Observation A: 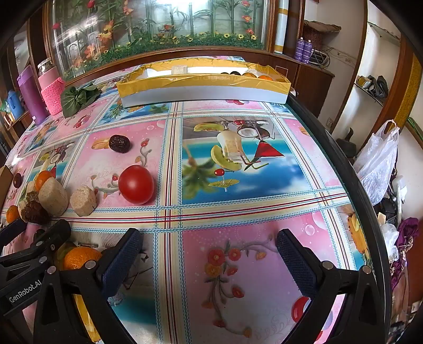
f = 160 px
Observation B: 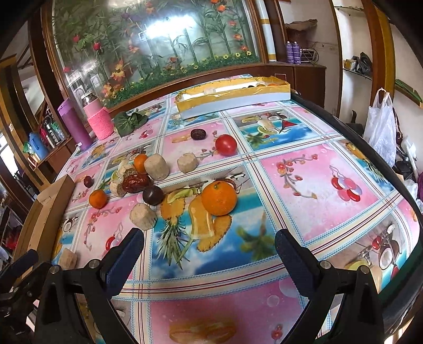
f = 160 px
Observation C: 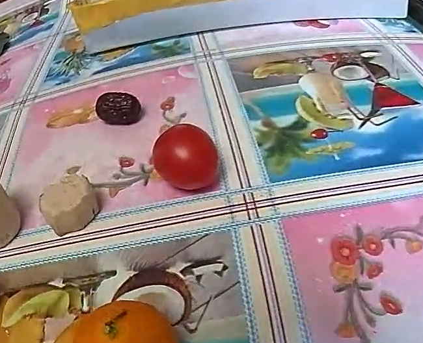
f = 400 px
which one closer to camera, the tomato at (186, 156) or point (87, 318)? Point (87, 318) sits closer.
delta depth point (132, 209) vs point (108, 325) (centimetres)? Around 7.7 cm deeper.
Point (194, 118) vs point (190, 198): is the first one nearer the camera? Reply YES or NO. NO
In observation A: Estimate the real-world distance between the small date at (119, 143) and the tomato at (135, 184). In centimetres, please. 7.5 cm or so.
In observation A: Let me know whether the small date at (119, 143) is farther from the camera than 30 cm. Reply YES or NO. NO
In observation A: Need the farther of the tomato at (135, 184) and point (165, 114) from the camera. Point (165, 114).
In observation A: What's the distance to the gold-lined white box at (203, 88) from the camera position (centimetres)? Approximately 21.8 cm.
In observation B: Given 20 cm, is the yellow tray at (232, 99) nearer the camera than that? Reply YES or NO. NO
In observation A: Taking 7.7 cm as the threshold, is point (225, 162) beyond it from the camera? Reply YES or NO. YES
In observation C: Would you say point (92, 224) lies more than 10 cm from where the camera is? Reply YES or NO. YES
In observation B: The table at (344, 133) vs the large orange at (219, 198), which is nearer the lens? That's the large orange.
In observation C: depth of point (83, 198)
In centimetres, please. It's about 17.7 cm away.
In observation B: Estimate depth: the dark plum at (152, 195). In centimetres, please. Depth: 19.0 cm.
